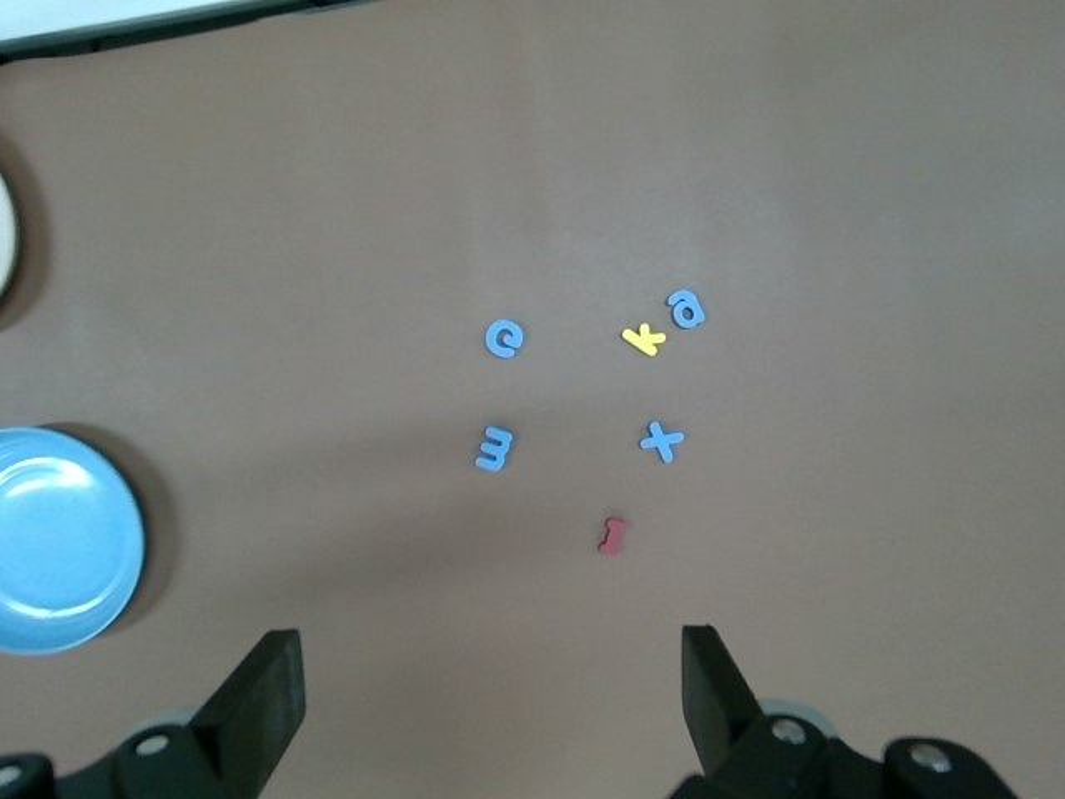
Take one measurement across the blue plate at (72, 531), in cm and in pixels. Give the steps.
Physical span ~ 18.3 cm
Opposite edges: (72, 438), (72, 646)
Apparent span = 646 - 438 = 208 px
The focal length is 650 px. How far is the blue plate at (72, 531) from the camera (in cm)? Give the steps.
Distance = focal length * physical span / apparent span = 650 * 18.3 / 208 = 57.2 cm
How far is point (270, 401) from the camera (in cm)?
56.4
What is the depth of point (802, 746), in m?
0.099
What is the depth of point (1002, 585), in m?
0.575
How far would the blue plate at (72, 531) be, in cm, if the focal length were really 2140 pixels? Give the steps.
Distance = focal length * physical span / apparent span = 2140 * 18.3 / 208 = 188.3 cm
